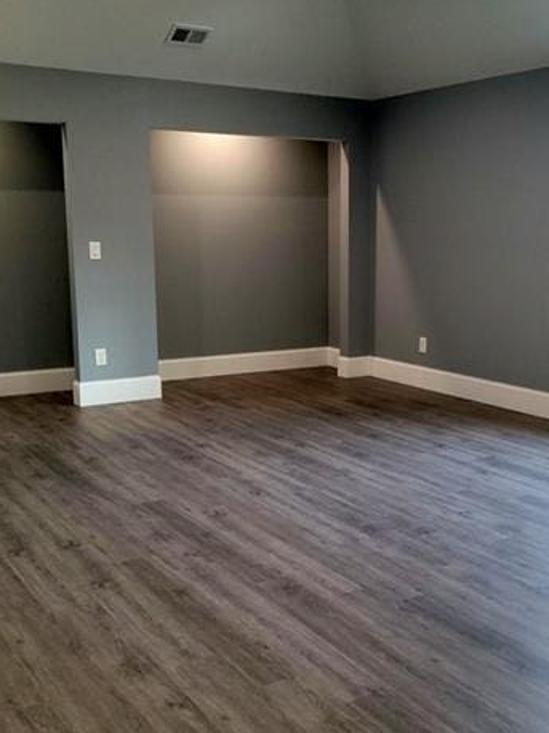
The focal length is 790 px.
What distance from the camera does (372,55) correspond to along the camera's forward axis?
6.27 meters

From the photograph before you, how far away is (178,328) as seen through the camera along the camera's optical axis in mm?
7380

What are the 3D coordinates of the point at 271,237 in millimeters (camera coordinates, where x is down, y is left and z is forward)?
(-1252, 25, 7674)

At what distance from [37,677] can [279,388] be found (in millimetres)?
4643

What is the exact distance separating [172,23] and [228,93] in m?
1.06

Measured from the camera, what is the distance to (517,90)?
18.7ft

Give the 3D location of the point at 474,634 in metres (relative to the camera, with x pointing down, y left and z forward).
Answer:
(0.94, -0.70, 2.70)

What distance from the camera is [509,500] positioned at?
13.2ft

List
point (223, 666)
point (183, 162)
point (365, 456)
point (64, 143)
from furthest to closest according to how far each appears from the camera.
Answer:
1. point (183, 162)
2. point (64, 143)
3. point (365, 456)
4. point (223, 666)

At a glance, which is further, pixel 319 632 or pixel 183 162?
pixel 183 162

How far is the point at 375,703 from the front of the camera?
232 cm

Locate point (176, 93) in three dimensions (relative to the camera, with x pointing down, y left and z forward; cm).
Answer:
(-216, 77, 631)

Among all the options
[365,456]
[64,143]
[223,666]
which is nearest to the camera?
[223,666]

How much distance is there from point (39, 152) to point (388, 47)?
2.95m

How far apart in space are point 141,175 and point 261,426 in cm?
224

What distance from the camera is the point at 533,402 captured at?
5.77 meters

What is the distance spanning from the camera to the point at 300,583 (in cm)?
314

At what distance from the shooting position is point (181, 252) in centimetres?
729

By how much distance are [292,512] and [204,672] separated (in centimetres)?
146

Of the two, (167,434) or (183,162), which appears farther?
(183,162)

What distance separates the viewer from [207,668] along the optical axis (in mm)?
2553

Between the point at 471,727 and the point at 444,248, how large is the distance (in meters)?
4.83

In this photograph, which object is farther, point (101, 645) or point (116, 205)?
point (116, 205)
